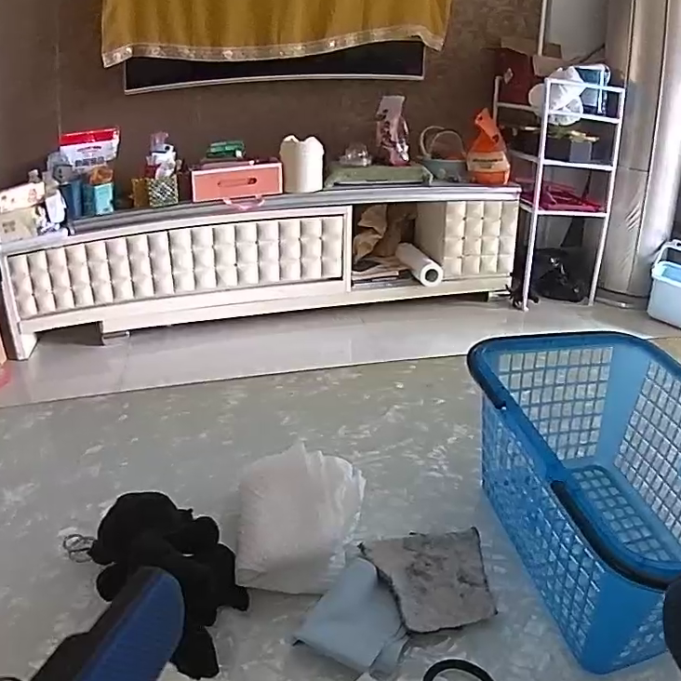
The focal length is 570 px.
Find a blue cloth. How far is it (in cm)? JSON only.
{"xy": [354, 623], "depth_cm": 35.7}
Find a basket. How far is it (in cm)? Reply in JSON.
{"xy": [623, 480], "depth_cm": 49.9}
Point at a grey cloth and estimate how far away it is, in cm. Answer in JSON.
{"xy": [433, 572], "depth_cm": 40.6}
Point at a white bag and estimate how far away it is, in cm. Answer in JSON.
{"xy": [298, 501], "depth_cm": 41.3}
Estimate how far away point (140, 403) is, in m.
0.590
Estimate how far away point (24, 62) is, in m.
1.300
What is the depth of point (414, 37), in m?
1.639
